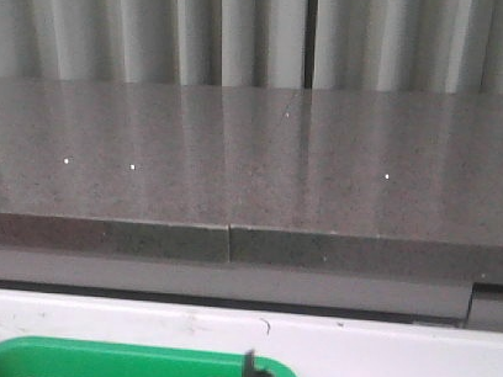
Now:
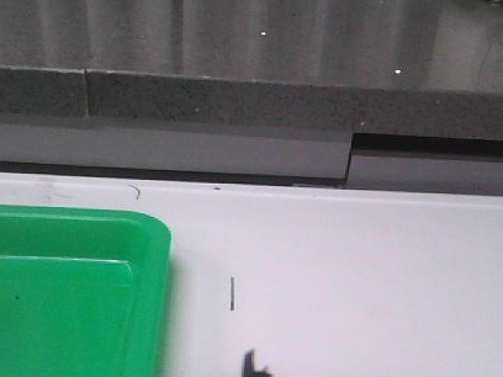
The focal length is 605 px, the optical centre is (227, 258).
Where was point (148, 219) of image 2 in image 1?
[280, 368]
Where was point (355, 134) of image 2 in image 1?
[476, 283]
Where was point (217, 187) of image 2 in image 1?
[340, 324]
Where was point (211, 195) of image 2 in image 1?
[335, 333]
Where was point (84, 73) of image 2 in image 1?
[228, 229]
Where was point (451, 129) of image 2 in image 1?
out of view
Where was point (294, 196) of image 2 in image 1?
[414, 338]
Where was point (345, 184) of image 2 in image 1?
[466, 323]
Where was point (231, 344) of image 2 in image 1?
out of view
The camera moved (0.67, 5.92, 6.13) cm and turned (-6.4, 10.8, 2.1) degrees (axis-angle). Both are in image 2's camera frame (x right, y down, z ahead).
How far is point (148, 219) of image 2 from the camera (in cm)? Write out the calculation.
Same point in image 1: (280, 368)
Lens distortion: small
Corrected for the turn = (280, 368) rotated by (6.4, -10.8, -2.1) degrees = (168, 299)
Parallax in y = 299 − 219 = 80 px
Pixels from centre = 299 − 258 = 41 px
Depth = (focal length × move down − pixels from centre × move ahead) / parallax = (605 × 5.92 − 41 × 6.13) / 80 = (3581.6 − 251.33) / 80 = 3330.27 / 80 = 41.6 cm
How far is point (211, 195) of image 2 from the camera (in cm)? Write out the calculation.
Same point in image 1: (335, 333)
Lens distortion: small
Corrected for the turn = (335, 333) rotated by (6.4, -10.8, -2.1) degrees = (221, 262)
Parallax in y = 262 − 195 = 67 px
Pixels from centre = 262 − 258 = 4 px
Depth = (focal length × move down − pixels from centre × move ahead) / parallax = (605 × 5.92 − 4 × 6.13) / 67 = (3581.6 − 24.52) / 67 = 3557.08 / 67 = 53.1 cm
